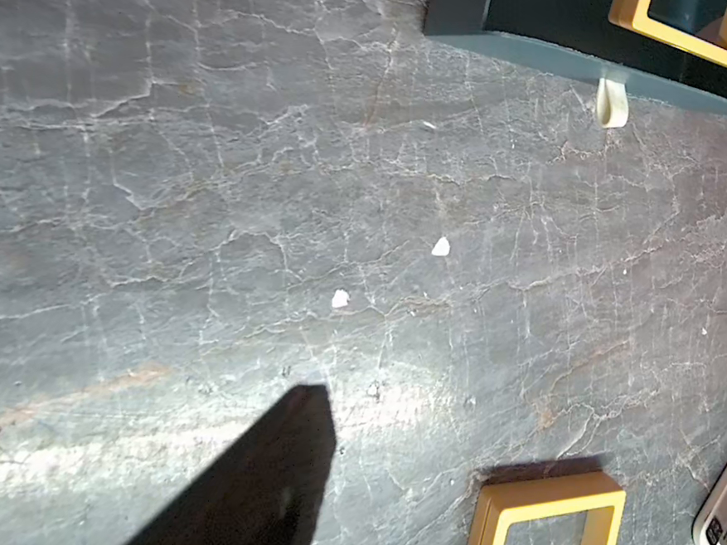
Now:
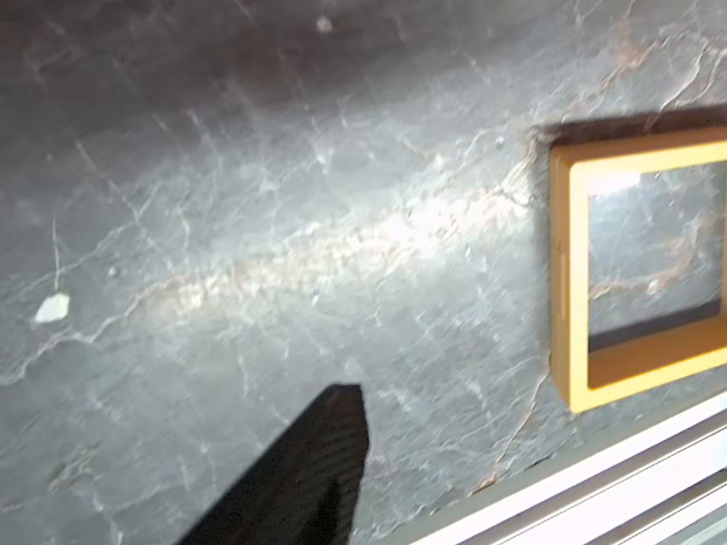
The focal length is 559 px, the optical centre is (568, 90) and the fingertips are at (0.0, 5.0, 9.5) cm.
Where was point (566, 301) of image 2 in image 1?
out of view
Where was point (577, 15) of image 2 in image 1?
[522, 388]
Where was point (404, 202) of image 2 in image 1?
[378, 526]
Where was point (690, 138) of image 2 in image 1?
[571, 487]
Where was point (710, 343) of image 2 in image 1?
out of view
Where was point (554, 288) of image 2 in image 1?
out of view
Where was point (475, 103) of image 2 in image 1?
[445, 450]
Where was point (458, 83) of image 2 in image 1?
[438, 435]
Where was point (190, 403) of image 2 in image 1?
out of view
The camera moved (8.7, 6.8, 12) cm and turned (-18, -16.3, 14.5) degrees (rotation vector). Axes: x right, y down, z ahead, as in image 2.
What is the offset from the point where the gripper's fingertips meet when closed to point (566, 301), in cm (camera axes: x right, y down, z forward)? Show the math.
In image 1: out of view, so can't triangulate
Depth by eye ≈ 19.9 cm
Right of the camera ≈ -0.1 cm
Down from the camera ≈ 7.0 cm
Offset = (right, down, depth) - fingertips = (-0.1, 7.0, 19.9) - (0.0, 5.0, 9.5) = (-0.1, 2.0, 10.4) cm
Would the fingertips close on that exact spot? no
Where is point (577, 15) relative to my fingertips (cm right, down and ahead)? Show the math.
In image 1: (522, 388)
Lens distortion: small, but non-square pixels can throw off triangulation
Depth by eye ≈ 20.0 cm
Right of the camera ≈ 0.3 cm
Down from the camera ≈ -2.5 cm
Offset = (right, down, depth) - fingertips = (0.3, -2.5, 20.0) - (0.0, 5.0, 9.5) = (0.3, -7.5, 10.5) cm
Would the fingertips close on that exact spot? no
